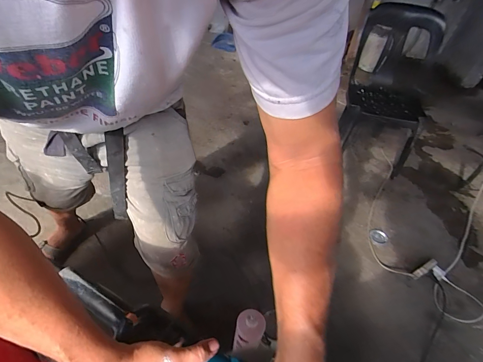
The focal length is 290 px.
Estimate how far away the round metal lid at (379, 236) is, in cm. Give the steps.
Opposite edges: (369, 236), (387, 236)
Physical size ~ 8.3 cm
Size in pixels = 387 - 369 = 18 px
Distance = focal length * physical size / size in pixels = 290 * 8.3 / 18 = 133.7 cm
